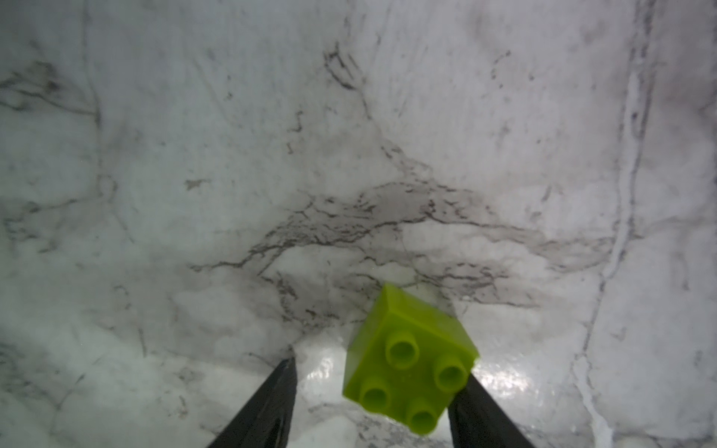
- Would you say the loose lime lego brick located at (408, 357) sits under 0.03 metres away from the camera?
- no
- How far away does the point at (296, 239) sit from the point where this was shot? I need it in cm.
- approx. 8.2 centimetres
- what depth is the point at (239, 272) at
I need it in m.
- approx. 0.084 metres
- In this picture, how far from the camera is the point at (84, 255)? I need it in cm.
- approx. 8.2 centimetres
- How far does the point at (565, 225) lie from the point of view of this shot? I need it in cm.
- approx. 8.2 centimetres
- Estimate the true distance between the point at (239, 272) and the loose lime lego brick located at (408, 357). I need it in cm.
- approx. 5.9 centimetres
